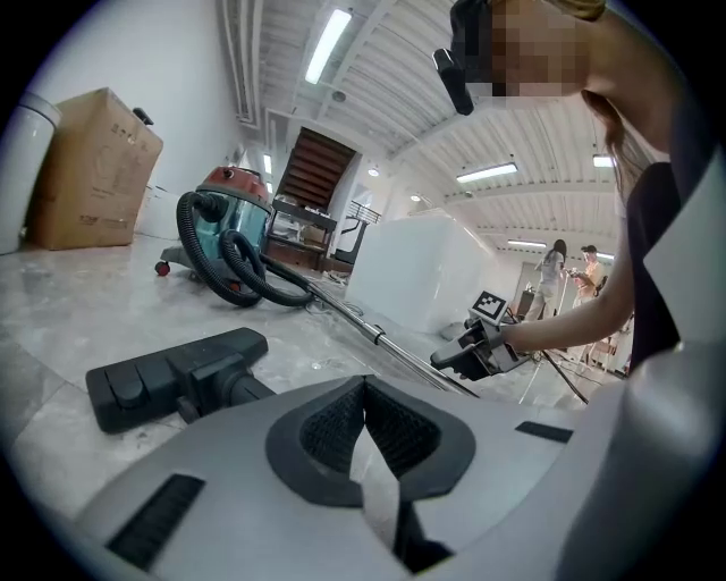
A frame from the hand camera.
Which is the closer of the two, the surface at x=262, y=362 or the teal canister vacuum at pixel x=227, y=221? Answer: The surface at x=262, y=362.
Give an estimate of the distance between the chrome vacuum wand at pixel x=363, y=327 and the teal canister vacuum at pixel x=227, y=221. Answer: 55.0 centimetres.
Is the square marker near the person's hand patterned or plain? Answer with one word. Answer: Patterned
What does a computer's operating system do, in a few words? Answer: Manages hardware and runs programs
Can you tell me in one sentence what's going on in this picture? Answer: A person wearing a head-mounted device leans over with a hand-held device beside a vacuum cleaner on a shiny grey floor, while two other people stand in the background of a large white room.
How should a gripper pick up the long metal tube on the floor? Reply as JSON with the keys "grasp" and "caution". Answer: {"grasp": "close the jaws across the tube's straight metal section", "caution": "lift slowly, since it is long and may swing or pull on the hose"}
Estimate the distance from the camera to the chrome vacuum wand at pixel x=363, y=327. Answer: 46.7 centimetres.
